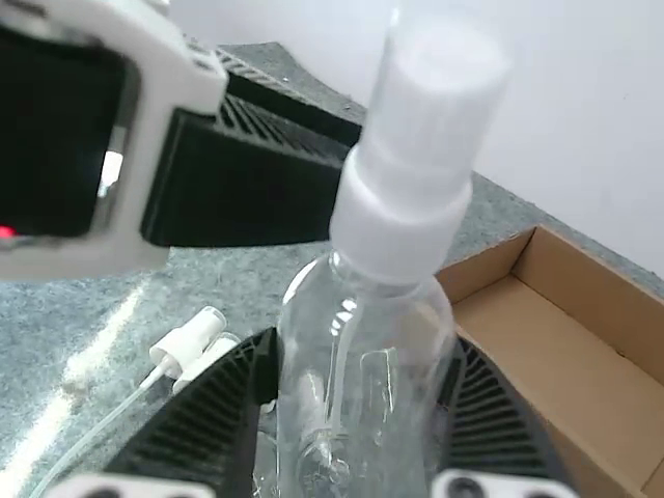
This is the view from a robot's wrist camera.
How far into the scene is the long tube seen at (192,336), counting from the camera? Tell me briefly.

The long tube seen at (192,336) sits about 26.4cm away.

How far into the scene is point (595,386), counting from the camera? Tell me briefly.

Point (595,386) sits about 36.0cm away.

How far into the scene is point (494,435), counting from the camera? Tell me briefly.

Point (494,435) sits about 8.9cm away.

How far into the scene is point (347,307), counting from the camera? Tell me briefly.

Point (347,307) sits about 9.9cm away.

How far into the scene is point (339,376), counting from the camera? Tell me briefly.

Point (339,376) sits about 10.7cm away.

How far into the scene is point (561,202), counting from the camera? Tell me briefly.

Point (561,202) sits about 53.0cm away.

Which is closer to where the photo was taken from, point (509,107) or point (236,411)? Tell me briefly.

Point (236,411) is closest.

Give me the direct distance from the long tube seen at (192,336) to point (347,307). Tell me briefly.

Around 18.9cm, point to point.

